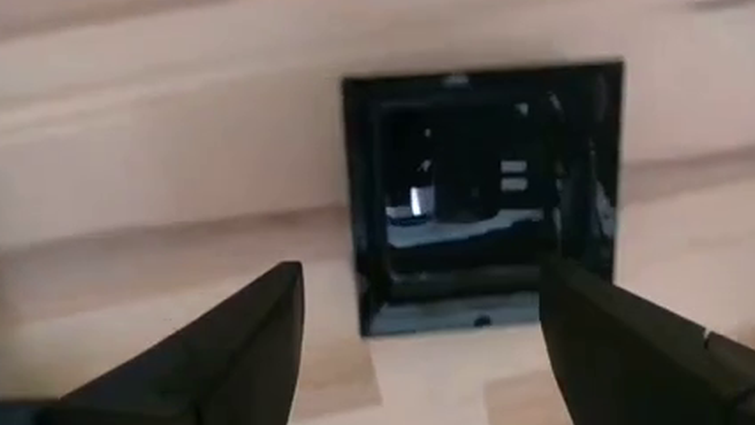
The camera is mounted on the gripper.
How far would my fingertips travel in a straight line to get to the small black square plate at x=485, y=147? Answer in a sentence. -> Distance from the claw tips to the small black square plate is estimated at 4.0 cm.
